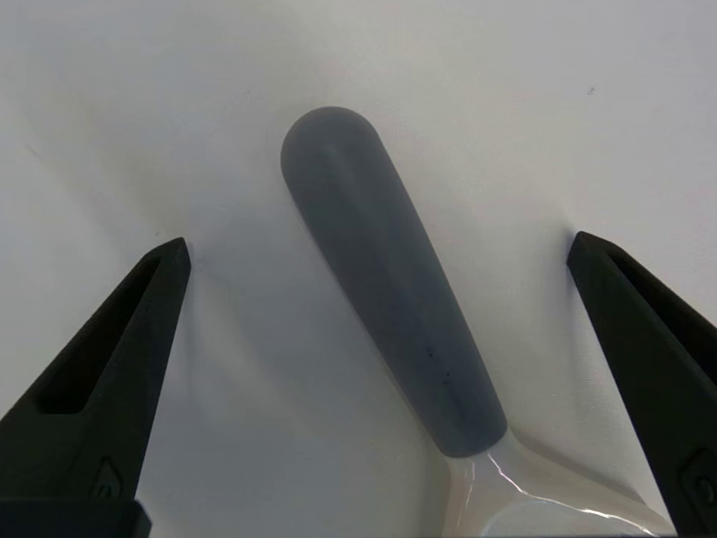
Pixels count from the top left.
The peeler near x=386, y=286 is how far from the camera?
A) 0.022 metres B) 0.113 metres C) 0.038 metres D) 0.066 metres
B)

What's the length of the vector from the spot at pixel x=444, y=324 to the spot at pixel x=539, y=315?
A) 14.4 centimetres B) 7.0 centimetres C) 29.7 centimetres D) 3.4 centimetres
D)

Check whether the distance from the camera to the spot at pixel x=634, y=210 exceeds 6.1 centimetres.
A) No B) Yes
B)

